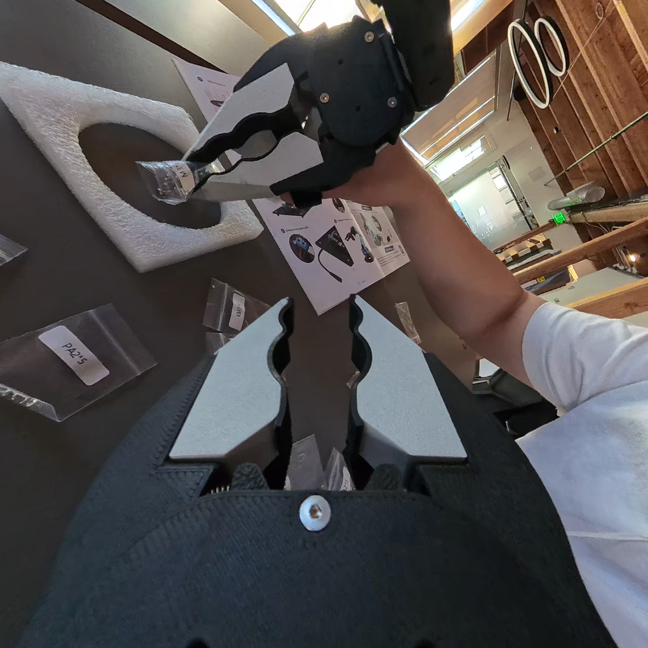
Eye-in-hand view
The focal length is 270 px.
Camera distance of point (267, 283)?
Estimated at 239 mm.

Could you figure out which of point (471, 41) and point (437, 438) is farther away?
That's point (471, 41).

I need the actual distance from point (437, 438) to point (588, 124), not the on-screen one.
Straight line: 7293 mm.

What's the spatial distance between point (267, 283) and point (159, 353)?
About 110 mm, straight-line.

